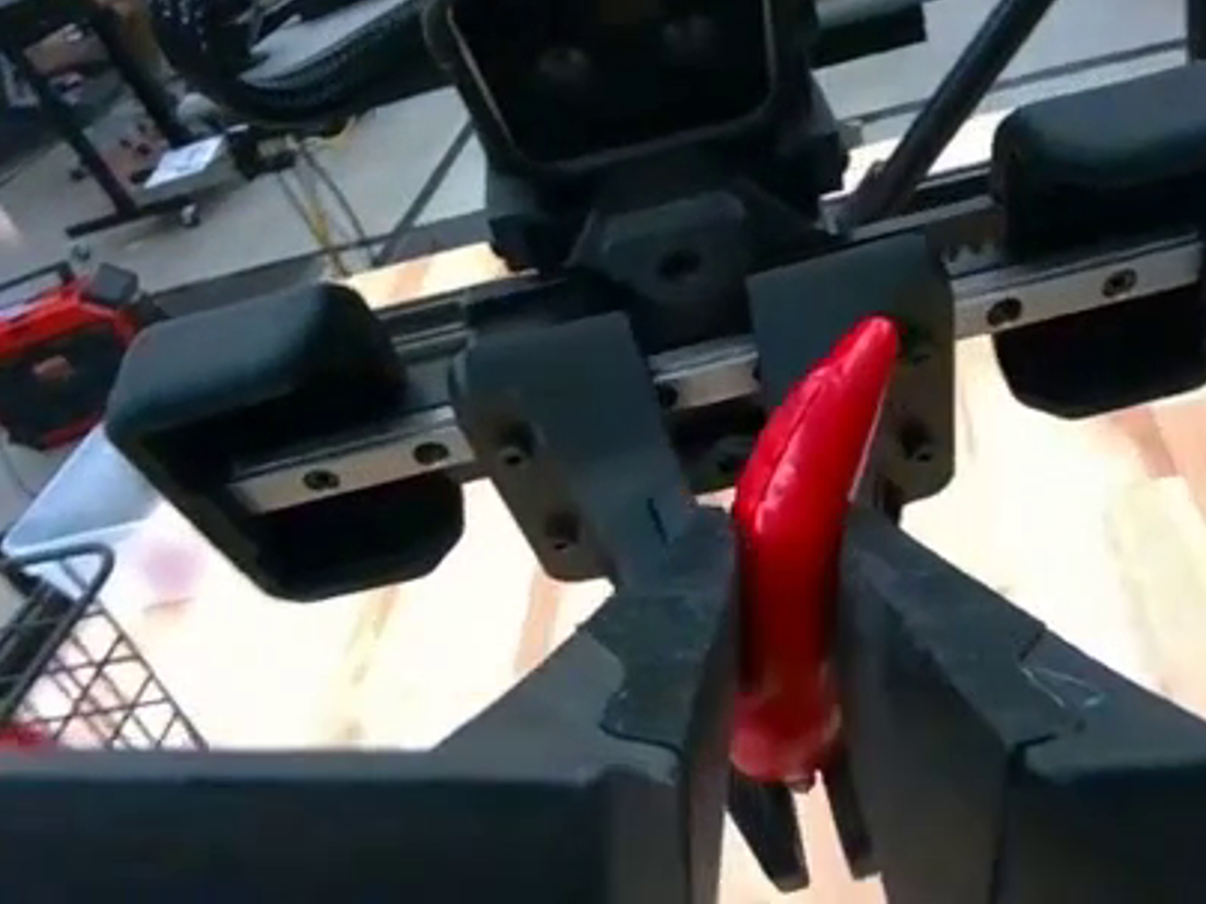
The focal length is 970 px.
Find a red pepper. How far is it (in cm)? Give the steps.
Location: (816, 440)
Opposite edges: (760, 780), (826, 359)
Size in the image = √((826 - 760)² + (780 - 359)²) = 426 px
Physical size ≈ 4.6 cm
Depth = focal length · physical size / size in the image = 970 · 4.6 / 426 = 10.5 cm
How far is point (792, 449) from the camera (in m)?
0.099
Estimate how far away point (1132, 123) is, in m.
0.145
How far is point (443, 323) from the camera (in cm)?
71.4
